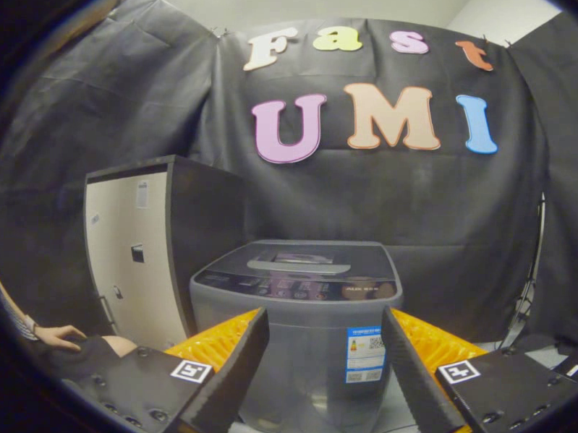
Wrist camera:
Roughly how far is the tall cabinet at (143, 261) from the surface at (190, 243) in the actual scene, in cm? I get 11.5 cm.
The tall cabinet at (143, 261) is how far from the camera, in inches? Roughly 15.8 in.
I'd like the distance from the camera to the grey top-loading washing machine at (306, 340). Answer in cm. Roughly 30.5 cm.
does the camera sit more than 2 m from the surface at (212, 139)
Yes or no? no
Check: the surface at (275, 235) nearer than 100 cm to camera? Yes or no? yes
